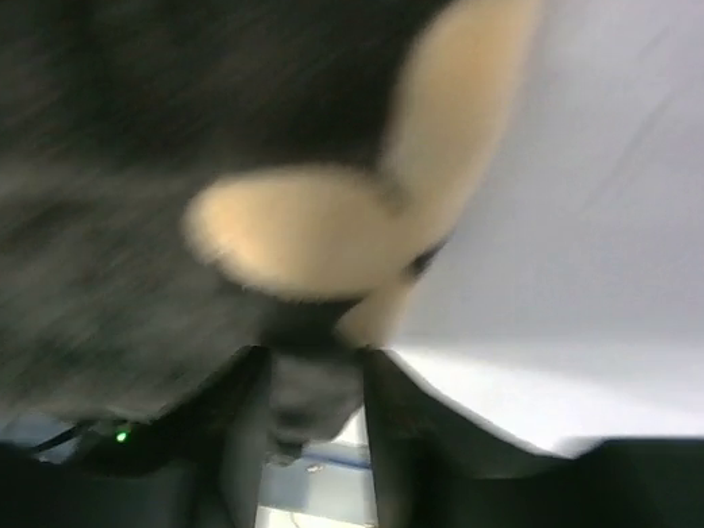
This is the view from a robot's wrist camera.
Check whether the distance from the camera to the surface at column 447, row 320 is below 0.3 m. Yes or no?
yes
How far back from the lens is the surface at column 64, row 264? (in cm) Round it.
Close to 10 cm.
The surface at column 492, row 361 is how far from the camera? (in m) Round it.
Close to 0.16 m.
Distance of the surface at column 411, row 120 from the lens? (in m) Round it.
Somewhere near 0.08 m.
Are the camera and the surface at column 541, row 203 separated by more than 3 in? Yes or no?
yes
